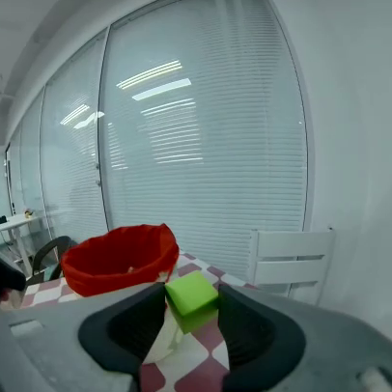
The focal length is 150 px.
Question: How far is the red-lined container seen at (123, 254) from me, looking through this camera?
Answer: 274 mm

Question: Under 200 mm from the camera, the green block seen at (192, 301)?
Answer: yes

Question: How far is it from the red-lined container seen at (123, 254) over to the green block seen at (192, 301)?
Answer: 247 mm

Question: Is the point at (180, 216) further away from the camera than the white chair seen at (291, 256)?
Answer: yes

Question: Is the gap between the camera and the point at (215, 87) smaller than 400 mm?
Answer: no

